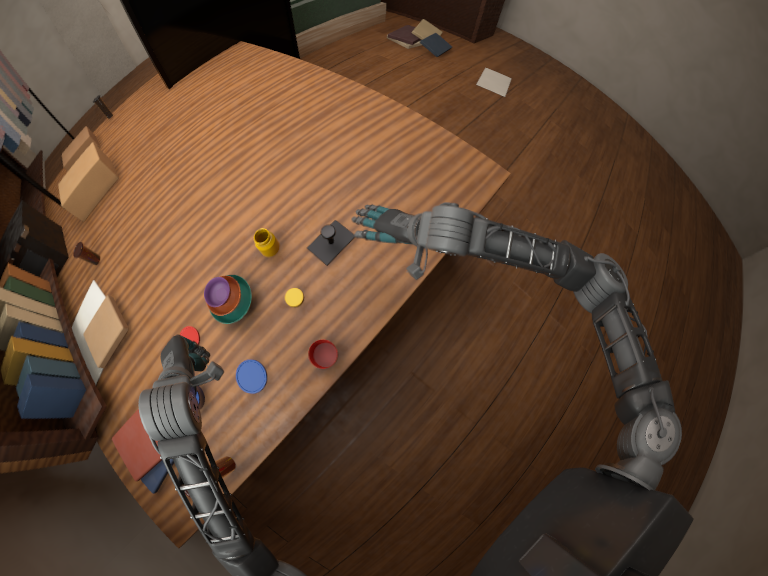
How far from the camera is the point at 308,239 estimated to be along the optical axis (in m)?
0.887

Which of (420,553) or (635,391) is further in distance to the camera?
(420,553)

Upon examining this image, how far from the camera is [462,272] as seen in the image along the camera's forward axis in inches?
66.97

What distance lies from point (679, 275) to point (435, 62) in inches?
127.84

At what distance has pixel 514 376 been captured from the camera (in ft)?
5.049

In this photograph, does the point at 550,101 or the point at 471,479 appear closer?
the point at 471,479

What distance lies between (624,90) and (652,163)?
1093 mm

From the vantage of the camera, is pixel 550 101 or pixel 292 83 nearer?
pixel 292 83

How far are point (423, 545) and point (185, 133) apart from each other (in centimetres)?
253.0

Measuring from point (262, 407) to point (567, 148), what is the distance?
290.9 cm

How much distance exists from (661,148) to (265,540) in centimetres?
573.2

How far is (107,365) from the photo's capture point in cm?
72.7

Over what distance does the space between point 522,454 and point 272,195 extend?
1842 millimetres

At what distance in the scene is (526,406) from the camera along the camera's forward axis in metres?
1.490

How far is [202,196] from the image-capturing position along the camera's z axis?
92.5 cm

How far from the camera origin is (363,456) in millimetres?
1392

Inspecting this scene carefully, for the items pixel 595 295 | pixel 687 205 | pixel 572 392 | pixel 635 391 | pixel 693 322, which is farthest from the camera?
pixel 687 205

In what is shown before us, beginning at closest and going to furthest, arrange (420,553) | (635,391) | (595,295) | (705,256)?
(635,391)
(595,295)
(420,553)
(705,256)

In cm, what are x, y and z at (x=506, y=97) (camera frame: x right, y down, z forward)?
(117.6, -182.9, 222.7)

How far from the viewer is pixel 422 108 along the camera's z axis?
2092 mm

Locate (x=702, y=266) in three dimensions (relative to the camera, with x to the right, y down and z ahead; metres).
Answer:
(3.583, -0.242, 1.872)

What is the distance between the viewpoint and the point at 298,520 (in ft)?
4.117

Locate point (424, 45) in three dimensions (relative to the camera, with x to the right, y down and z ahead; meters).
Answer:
(0.422, -2.525, 2.296)
